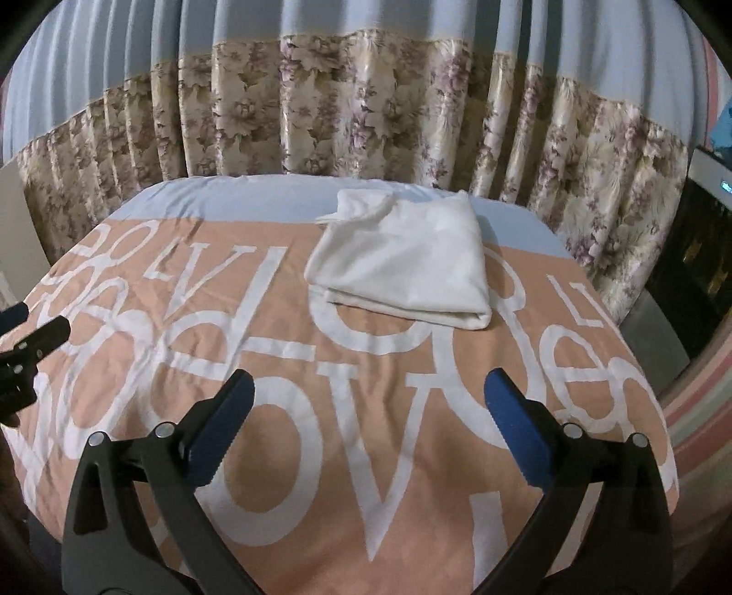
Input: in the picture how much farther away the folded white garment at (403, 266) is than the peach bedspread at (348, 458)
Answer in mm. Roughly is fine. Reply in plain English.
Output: The front-to-back separation from the peach bedspread at (348, 458) back to the folded white garment at (403, 266) is 125 millimetres.
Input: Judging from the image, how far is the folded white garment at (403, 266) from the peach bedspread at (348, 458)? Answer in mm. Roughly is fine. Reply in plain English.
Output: The folded white garment at (403, 266) and the peach bedspread at (348, 458) are 202 millimetres apart.
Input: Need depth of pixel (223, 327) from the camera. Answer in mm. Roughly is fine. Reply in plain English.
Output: The picture puts pixel (223, 327) at a depth of 264 millimetres.
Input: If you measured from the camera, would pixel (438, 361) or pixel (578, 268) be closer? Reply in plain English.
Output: Comparing pixel (438, 361) and pixel (578, 268), the smaller distance from the camera belongs to pixel (438, 361).
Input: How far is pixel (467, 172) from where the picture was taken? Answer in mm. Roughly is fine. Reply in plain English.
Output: Pixel (467, 172) lies at roughly 738 millimetres from the camera.
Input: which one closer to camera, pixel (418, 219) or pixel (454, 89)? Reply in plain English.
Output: From the camera's viewpoint, the closer of pixel (418, 219) and pixel (454, 89) is pixel (418, 219).
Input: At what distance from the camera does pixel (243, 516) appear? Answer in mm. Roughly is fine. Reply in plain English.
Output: From the lens, pixel (243, 516) is about 133 millimetres away.
